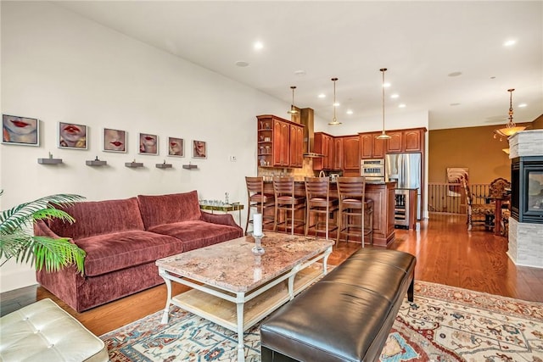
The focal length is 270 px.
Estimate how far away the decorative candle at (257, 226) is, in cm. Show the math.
Edges: (258, 213), (258, 236)
Actual size ≈ 20.1 cm
Apparent size = 236 − 213 = 23 px
Distance from the camera = focal length × actual size ÷ apparent size = 270 × 20.1 ÷ 23 = 236.0 cm
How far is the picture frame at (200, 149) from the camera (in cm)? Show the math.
Edges: (199, 140), (199, 158)
Actual size ≈ 30.5 cm
Apparent size = 158 − 140 = 18 px
Distance from the camera = focal length × actual size ÷ apparent size = 270 × 30.5 ÷ 18 = 457.5 cm
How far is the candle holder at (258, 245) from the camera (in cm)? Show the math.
Edges: (258, 235), (258, 254)
Actual size ≈ 16.9 cm
Apparent size = 254 − 235 = 19 px
Distance from the camera = focal length × actual size ÷ apparent size = 270 × 16.9 ÷ 19 = 240.2 cm
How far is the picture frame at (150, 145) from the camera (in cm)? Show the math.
Edges: (148, 133), (148, 154)
Actual size ≈ 30.0 cm
Apparent size = 154 − 133 = 21 px
Distance from the camera = focal length × actual size ÷ apparent size = 270 × 30.0 ÷ 21 = 385.7 cm
